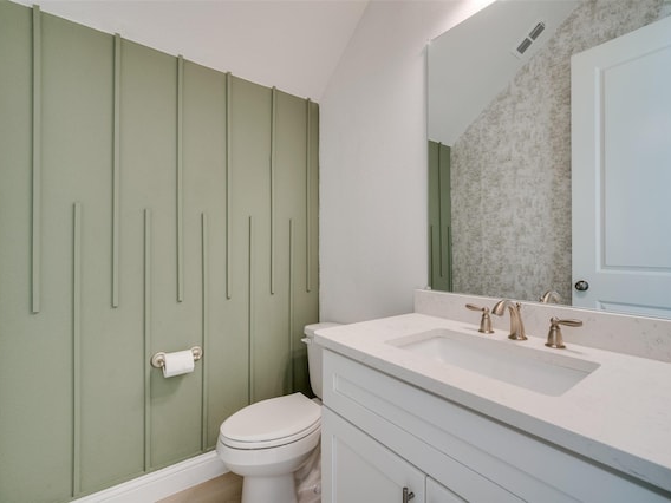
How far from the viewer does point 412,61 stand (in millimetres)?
1458

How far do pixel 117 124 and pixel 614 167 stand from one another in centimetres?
183

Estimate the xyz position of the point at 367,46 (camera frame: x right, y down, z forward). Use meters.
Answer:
(0.17, -1.09, 1.69)

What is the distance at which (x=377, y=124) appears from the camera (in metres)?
1.62

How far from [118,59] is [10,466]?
1712 millimetres

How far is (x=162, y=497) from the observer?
1.46m

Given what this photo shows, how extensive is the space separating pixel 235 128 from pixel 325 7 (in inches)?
30.4

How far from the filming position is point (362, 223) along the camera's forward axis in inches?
67.5

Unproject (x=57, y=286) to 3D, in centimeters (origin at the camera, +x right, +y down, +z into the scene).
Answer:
(-114, 14, 126)

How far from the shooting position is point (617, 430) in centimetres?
48

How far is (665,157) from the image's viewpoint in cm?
80

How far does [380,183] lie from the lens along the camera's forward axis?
1.61 metres

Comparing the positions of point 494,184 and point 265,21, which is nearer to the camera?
point 494,184

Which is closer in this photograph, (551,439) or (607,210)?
(551,439)

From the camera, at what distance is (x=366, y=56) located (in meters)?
1.69

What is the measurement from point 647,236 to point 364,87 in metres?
1.37

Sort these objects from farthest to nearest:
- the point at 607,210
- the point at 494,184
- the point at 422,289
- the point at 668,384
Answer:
the point at 422,289
the point at 494,184
the point at 607,210
the point at 668,384

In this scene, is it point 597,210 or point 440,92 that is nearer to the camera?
point 597,210

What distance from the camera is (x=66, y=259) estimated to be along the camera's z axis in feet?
4.19

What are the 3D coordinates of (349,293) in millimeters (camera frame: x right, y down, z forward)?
(75, 241, 1814)

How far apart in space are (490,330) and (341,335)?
1.63ft

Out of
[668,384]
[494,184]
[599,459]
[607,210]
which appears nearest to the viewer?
[599,459]

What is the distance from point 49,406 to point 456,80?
2118 mm
